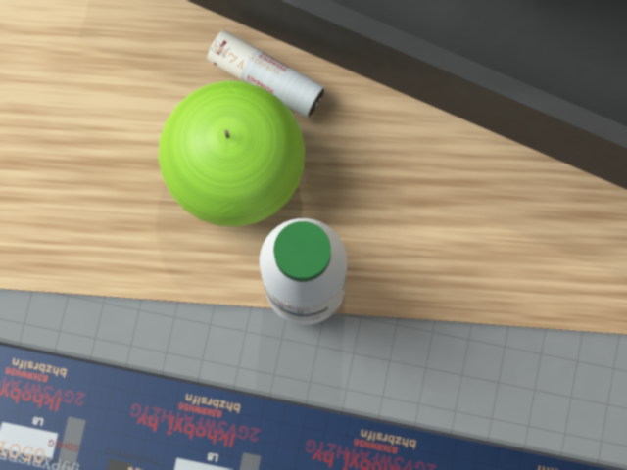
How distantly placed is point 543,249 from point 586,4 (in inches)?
6.03

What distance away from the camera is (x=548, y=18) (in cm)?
96.5

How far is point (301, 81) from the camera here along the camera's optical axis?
940mm

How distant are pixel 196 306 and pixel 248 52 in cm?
15.3

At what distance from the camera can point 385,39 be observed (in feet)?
2.912

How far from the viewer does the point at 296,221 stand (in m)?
0.832

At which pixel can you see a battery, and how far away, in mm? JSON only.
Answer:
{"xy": [265, 72], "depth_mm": 941}

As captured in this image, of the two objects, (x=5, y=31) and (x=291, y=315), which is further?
(x=5, y=31)

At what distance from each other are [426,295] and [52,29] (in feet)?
0.911

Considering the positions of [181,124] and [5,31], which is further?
[5,31]

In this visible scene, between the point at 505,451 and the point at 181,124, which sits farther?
the point at 505,451

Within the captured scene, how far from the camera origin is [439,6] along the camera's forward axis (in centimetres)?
96.7

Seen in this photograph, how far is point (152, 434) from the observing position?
5.028 feet

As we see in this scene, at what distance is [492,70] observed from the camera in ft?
2.899

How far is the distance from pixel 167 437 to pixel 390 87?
66.5cm

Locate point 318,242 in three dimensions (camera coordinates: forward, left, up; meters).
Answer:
(0.829, -0.003, -0.004)

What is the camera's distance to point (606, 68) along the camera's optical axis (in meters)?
0.958

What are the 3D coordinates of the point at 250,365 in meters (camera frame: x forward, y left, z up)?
(0.930, 0.037, -0.076)
